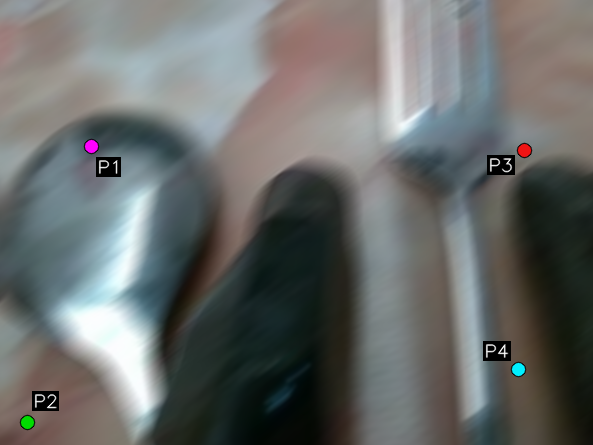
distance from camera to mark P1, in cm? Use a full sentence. Mark P1 lies at roughly 12 cm from the camera.
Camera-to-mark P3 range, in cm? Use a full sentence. The camera sees mark P3 at a depth of 11 cm.
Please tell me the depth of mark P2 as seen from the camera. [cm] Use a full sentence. Mark P2 sits 10 cm from the camera.
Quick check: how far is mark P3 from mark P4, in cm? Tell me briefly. Straight-line distance, mark P3 to mark P4: 5 cm.
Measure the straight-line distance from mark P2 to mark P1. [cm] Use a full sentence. Taking depth into account, mark P2 and mark P1 are 5 cm apart.
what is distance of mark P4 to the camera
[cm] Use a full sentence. From where the picture was taken, mark P4 is about 9 cm away.
